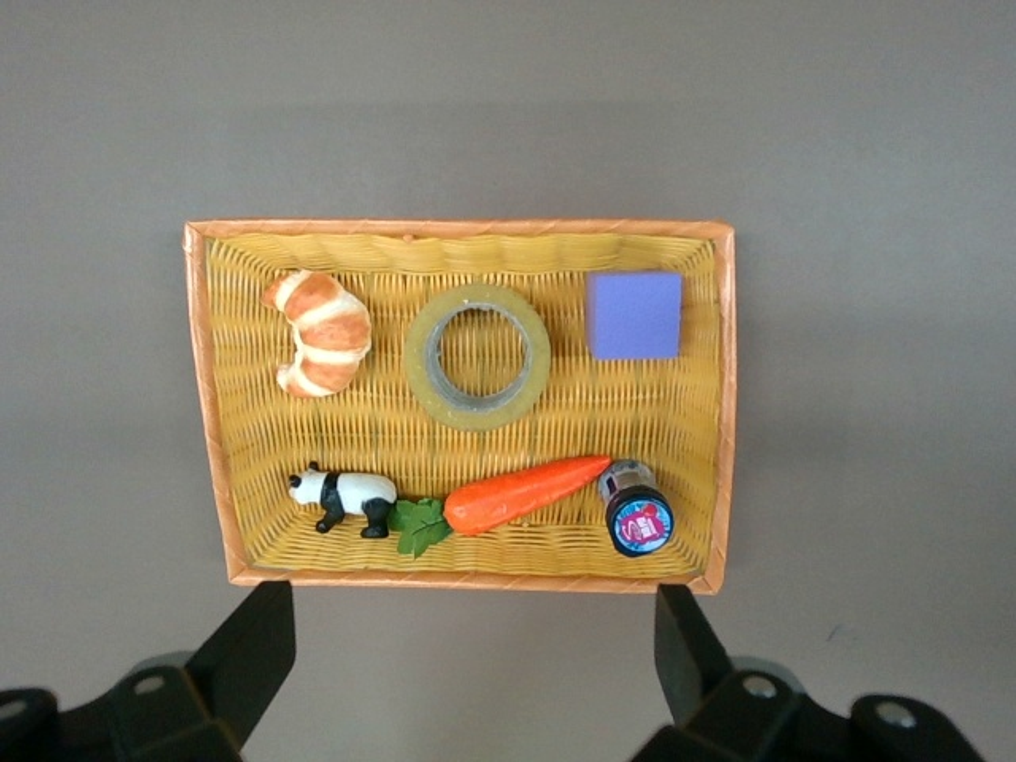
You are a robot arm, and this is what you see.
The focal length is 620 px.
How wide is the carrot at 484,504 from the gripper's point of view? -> Around 34 mm
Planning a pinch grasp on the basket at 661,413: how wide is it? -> Around 277 mm
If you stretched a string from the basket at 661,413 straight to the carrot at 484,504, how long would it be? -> Around 163 mm
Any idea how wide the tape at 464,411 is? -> Around 109 mm
